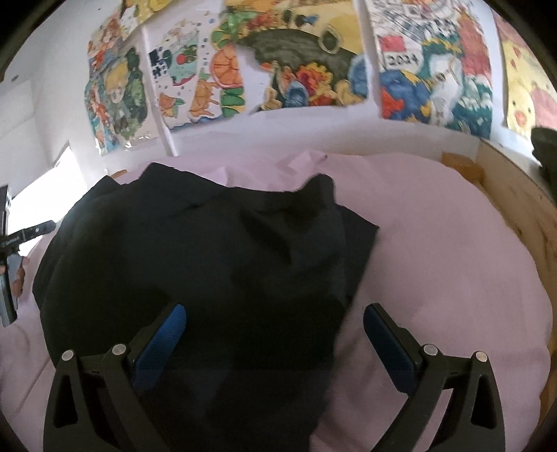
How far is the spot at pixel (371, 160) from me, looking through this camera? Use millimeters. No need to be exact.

Roughly 298 mm.

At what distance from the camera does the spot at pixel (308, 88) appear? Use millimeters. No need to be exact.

About 344 mm.

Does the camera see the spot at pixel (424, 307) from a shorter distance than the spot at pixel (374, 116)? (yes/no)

yes

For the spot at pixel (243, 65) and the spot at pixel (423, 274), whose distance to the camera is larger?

The spot at pixel (243, 65) is further.

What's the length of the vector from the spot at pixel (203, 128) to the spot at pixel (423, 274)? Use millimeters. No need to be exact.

That's roughly 551 mm.

